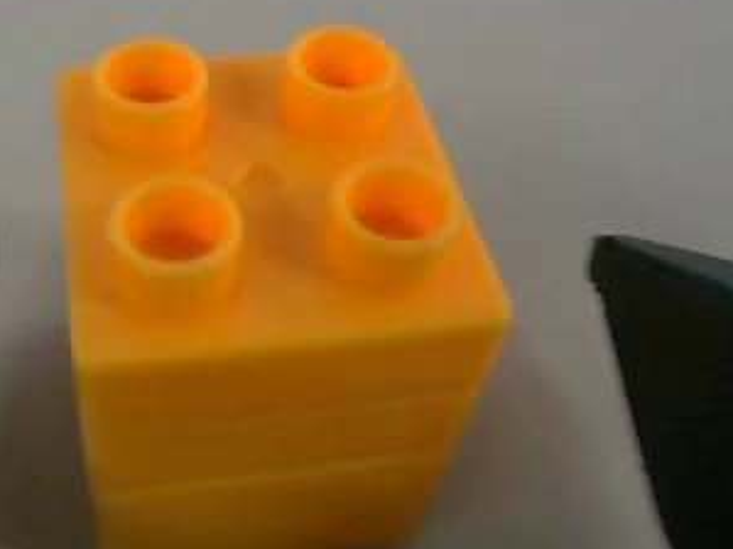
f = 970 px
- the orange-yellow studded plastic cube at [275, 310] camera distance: 0.076 meters
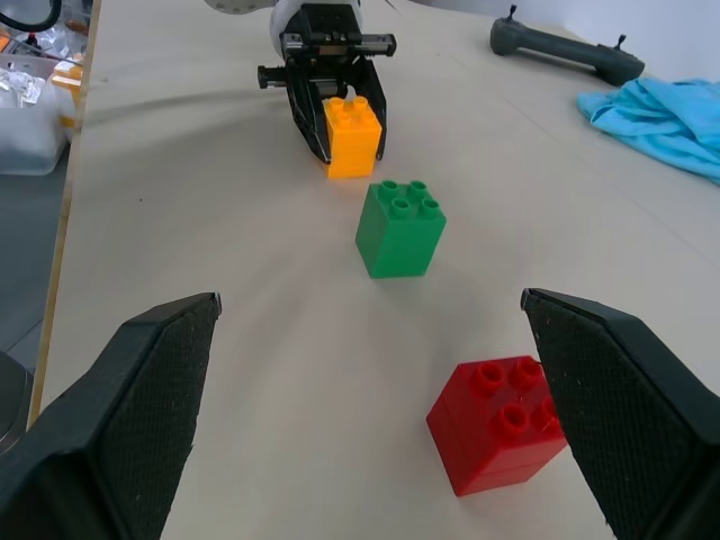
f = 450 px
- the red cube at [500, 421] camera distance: 0.139 meters
